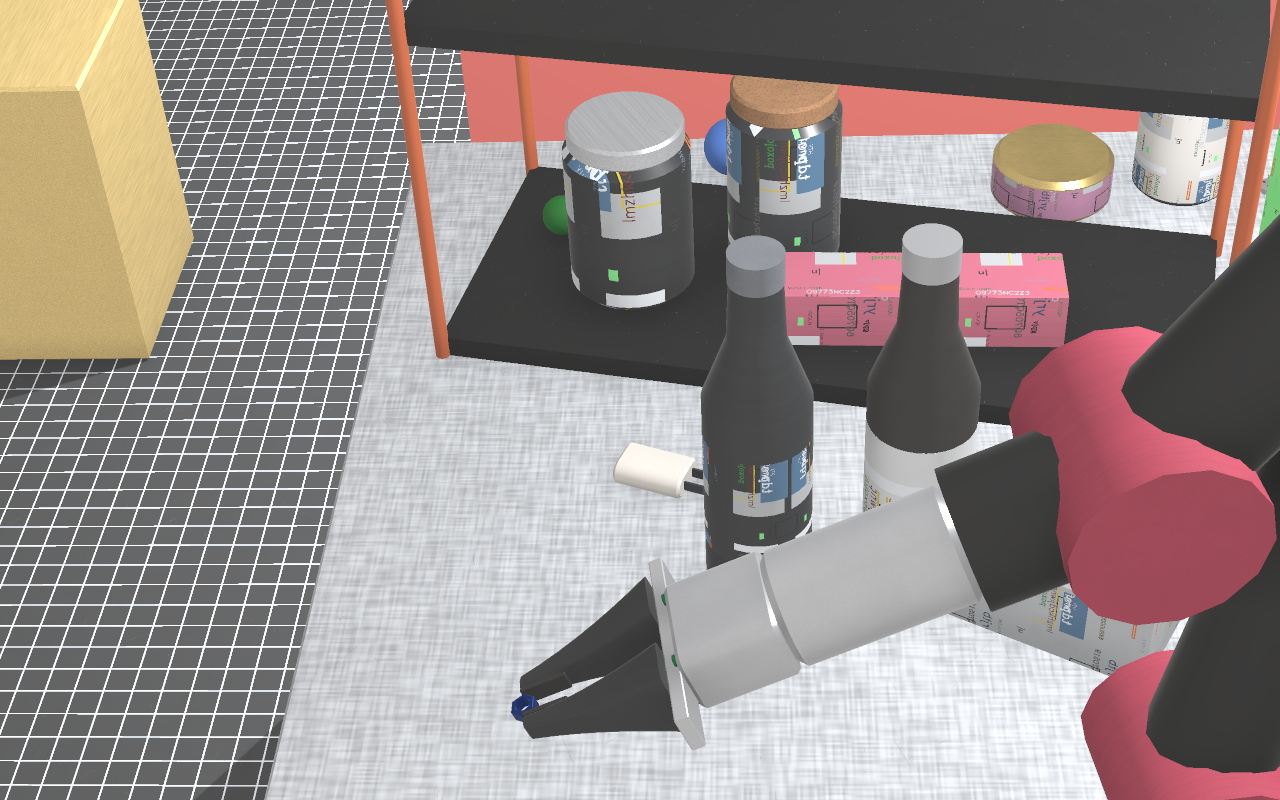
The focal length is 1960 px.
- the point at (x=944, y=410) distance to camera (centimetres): 102
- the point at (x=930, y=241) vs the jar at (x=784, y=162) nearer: point at (x=930, y=241)
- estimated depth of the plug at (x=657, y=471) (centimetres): 118
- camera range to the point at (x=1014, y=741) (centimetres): 103
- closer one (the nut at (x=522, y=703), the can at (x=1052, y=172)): nut
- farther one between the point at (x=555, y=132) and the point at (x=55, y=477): point at (x=55, y=477)
